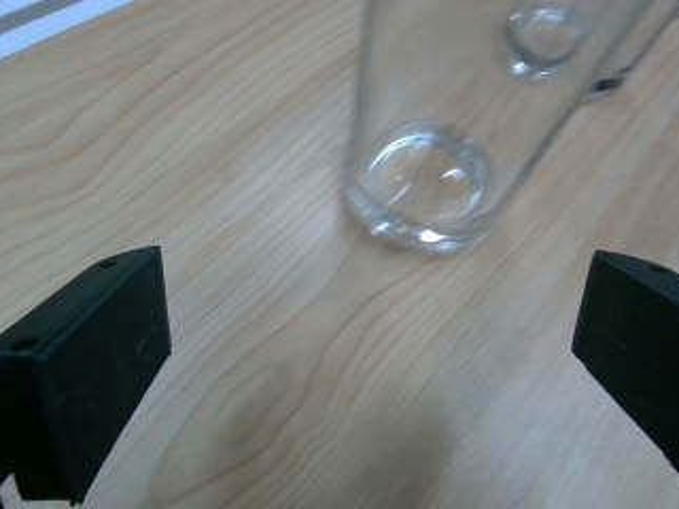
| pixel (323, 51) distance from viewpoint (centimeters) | 20.7 |
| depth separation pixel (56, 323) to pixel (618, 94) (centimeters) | 14.7 |
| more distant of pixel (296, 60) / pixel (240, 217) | pixel (296, 60) |
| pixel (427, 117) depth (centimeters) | 18.9 |
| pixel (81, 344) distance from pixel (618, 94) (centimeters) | 23.5 |
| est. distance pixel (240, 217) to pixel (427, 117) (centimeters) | 8.8 |
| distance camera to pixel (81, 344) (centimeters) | 6.5 |
